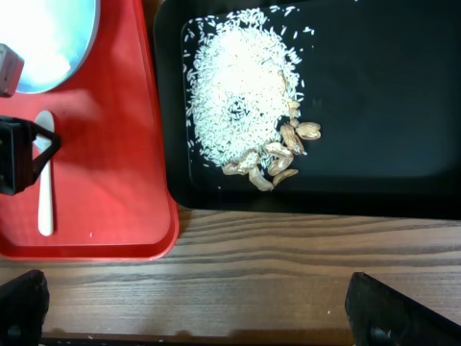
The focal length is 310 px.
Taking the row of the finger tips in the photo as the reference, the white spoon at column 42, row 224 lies above it.
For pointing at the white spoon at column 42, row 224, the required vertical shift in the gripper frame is down.
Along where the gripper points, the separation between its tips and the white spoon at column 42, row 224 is 262 mm.
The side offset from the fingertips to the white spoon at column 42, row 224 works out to 200 mm to the left.
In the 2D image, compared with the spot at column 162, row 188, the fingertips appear lower.
